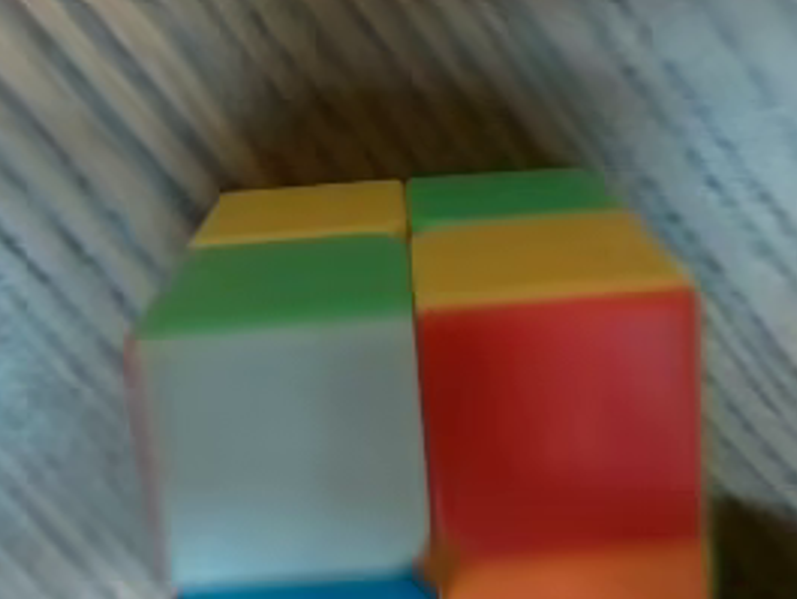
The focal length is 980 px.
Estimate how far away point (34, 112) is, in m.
0.13
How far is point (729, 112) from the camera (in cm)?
13.2
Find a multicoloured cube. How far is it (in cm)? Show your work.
Pixel: (416, 344)
Opposite edges: (146, 454), (699, 432)
Apparent span = √((699 − 146)² + (454 − 432)²) = 553 px
True span ≈ 4.8 cm
Depth = focal length × true span / apparent span = 980 × 4.8 / 553 = 8.5 cm
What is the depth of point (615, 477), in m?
0.09
